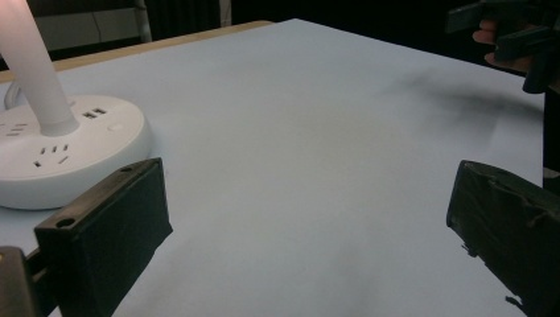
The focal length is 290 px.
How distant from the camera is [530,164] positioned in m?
0.277

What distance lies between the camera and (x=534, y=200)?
0.207 ft

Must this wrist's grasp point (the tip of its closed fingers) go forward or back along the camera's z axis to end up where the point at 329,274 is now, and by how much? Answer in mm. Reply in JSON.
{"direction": "forward", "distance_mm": 55}

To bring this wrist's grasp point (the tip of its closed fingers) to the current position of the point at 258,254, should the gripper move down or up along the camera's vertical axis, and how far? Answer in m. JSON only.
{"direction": "down", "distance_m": 0.051}

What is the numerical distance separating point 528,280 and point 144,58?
462 millimetres

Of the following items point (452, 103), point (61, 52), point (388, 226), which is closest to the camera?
point (388, 226)

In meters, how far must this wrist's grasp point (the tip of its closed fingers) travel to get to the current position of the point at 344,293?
0.087

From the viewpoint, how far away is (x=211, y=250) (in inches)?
6.88

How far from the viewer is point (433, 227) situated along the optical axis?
0.668 ft

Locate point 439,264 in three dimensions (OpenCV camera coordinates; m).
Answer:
(0.101, 0.067, 0.180)

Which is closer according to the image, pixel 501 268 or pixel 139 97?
pixel 501 268

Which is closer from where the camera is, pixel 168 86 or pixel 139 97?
pixel 139 97

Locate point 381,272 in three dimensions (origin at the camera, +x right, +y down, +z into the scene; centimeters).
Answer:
(6.1, 6.9, 17.3)

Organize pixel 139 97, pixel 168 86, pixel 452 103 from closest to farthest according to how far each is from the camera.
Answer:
pixel 139 97 < pixel 168 86 < pixel 452 103

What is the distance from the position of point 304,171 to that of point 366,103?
0.159m

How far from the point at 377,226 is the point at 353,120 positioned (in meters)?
0.146

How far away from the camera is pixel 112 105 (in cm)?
24.4

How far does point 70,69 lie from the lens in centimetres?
36.3

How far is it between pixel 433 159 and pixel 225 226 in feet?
0.669

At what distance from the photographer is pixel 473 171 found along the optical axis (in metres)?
0.077

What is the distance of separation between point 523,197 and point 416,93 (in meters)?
0.364

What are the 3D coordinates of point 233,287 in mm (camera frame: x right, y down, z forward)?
(-26, 71, 158)

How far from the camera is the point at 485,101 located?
1.277 feet

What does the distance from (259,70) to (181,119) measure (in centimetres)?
16.1

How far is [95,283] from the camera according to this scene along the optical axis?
60mm

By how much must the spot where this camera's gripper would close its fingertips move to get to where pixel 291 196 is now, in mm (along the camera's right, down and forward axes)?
(-1, 21, 103)

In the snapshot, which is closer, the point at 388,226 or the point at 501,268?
the point at 501,268
